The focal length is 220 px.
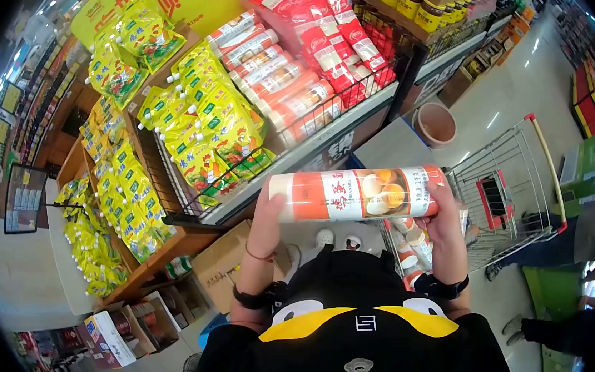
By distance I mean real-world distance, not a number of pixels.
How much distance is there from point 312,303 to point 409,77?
901 millimetres

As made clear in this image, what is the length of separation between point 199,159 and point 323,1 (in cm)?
74.1

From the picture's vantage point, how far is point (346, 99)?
65.9 cm

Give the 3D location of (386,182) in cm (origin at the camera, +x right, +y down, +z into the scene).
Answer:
(11.4, -0.5, 26.5)

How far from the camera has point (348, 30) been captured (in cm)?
64.1

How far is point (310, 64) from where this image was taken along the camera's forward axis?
704 mm

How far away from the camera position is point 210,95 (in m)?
0.648

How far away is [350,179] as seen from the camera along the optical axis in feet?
0.907

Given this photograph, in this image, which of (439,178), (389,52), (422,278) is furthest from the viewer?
(389,52)

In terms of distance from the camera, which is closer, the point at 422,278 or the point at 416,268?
the point at 422,278

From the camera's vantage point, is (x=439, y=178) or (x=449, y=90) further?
(x=449, y=90)

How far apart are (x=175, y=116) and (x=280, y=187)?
0.654 meters

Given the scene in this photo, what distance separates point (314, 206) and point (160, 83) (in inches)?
29.91

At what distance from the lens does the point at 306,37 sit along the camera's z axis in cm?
62.5

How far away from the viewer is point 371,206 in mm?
268

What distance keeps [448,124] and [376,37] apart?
0.772 metres

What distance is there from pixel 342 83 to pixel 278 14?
1.201ft

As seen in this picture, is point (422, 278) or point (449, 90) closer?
point (422, 278)

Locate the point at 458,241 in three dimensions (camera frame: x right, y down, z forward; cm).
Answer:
(24.0, 8.3, 25.6)

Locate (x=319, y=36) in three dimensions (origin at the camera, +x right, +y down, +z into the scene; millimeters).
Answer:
(72, -518, 632)

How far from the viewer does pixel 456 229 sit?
0.249 metres

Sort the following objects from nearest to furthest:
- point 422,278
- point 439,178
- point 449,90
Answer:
point 439,178 < point 422,278 < point 449,90

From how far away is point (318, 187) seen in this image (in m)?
0.276
